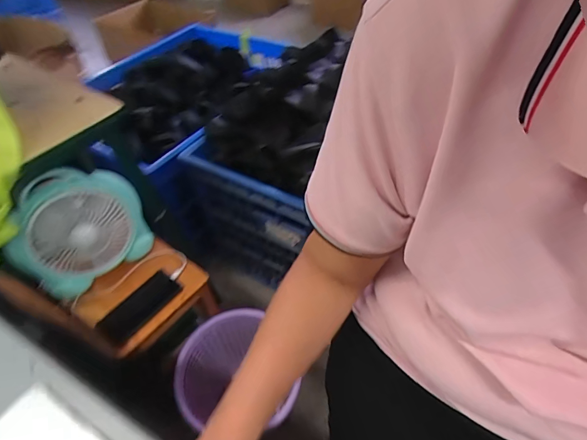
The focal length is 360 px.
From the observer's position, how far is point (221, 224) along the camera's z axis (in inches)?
42.40

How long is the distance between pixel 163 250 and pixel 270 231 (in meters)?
0.285

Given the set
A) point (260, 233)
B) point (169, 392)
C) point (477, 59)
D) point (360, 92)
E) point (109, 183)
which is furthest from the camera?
point (260, 233)

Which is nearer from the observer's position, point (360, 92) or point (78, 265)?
point (360, 92)

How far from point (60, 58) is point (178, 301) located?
1.139 meters

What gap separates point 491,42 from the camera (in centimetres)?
15.7

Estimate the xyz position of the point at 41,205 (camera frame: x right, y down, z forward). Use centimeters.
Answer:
(-45.4, -2.6, 65.1)

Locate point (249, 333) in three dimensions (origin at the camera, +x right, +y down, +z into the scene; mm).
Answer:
(-119, 306, 972)

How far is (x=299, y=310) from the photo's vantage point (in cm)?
34.7

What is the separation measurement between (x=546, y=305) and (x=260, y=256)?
3.087 feet

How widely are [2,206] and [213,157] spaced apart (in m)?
0.520

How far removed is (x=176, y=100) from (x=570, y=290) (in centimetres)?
136.8

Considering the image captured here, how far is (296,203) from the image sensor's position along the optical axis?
838 millimetres

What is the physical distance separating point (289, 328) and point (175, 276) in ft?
1.617

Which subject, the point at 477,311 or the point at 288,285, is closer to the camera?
the point at 477,311

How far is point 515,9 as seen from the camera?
0.153 metres

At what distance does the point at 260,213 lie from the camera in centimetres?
95.2

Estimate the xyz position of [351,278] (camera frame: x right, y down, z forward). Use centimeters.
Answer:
(5.9, 6.0, 37.0)

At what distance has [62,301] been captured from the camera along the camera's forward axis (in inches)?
29.25

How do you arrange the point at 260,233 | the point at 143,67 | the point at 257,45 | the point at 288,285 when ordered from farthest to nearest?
the point at 257,45 → the point at 143,67 → the point at 260,233 → the point at 288,285

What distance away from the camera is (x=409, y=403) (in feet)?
1.550

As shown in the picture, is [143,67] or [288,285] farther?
[143,67]

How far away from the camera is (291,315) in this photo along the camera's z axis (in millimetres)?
344
